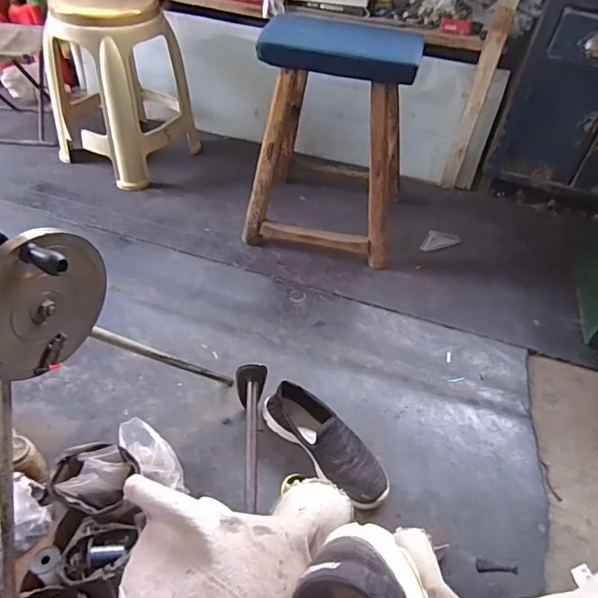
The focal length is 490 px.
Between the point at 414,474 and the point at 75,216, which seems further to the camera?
the point at 75,216

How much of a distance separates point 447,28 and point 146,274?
0.935 meters

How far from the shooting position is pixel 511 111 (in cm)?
127.7

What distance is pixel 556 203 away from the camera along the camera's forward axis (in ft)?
4.592

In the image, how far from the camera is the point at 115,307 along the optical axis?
1056 millimetres

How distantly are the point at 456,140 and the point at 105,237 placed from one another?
95.5cm

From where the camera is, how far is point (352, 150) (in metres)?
1.517

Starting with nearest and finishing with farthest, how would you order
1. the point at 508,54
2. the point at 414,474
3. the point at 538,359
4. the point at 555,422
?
the point at 414,474, the point at 555,422, the point at 538,359, the point at 508,54

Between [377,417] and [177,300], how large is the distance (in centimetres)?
49.7

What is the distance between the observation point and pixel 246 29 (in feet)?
4.378

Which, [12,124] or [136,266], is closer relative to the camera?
[136,266]

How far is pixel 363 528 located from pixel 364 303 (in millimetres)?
767

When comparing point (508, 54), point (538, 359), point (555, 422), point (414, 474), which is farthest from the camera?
point (508, 54)

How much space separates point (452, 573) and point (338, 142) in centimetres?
118.3

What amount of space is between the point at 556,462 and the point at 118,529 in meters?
0.757

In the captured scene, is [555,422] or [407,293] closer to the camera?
[555,422]

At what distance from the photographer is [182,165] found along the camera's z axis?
141.8cm

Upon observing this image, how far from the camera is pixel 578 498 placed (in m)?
0.863

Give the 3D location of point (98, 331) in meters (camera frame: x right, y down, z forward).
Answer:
(-0.260, 0.043, 0.638)

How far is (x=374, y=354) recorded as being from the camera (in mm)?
1043

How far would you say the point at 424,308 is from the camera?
113.3 cm

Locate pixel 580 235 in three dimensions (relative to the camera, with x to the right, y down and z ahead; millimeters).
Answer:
(799, -179, 1400)

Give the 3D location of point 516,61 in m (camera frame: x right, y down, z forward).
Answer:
(0.526, -0.574, 1.191)
